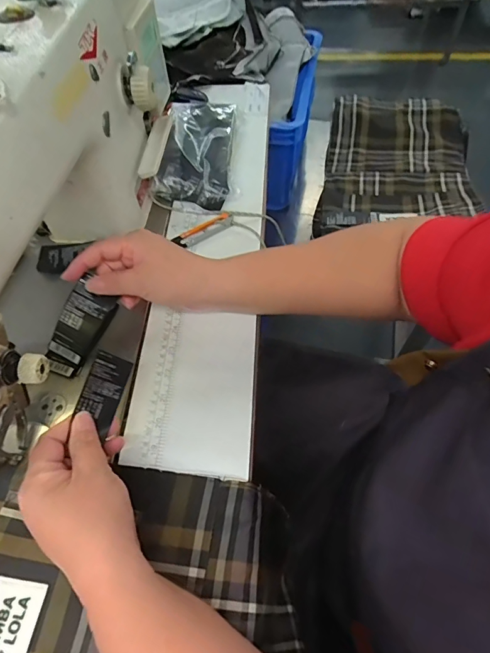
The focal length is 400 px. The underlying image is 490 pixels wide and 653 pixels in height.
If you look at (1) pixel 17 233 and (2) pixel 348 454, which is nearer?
(1) pixel 17 233

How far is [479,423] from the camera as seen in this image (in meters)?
0.239

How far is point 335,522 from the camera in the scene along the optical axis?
0.479m

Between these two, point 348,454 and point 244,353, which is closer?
point 244,353

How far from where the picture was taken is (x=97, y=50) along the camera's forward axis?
1.226 feet

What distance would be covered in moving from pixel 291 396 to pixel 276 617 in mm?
240

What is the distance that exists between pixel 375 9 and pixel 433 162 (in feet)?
5.010

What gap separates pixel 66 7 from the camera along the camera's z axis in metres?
0.347

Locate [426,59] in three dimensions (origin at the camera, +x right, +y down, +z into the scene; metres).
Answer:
(0.775, -1.140, 1.712)

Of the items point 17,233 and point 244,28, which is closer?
point 17,233

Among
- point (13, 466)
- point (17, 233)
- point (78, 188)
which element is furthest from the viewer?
point (78, 188)

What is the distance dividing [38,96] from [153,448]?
29.8cm

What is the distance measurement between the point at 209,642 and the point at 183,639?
1.8 cm

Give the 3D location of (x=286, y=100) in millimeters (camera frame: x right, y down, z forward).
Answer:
(78, -428, 758)

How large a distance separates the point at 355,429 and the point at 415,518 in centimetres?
24.7

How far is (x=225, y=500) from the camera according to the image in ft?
1.095

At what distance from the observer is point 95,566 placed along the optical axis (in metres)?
0.258

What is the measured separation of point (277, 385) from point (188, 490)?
222 mm

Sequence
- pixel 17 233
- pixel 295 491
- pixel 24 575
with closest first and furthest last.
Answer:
pixel 17 233 < pixel 24 575 < pixel 295 491

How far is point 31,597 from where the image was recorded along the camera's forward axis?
0.302 meters

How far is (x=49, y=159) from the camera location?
1.004 feet

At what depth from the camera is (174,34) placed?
653 millimetres

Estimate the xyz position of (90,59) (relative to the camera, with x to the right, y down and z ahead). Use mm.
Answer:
(-139, -241, 362)
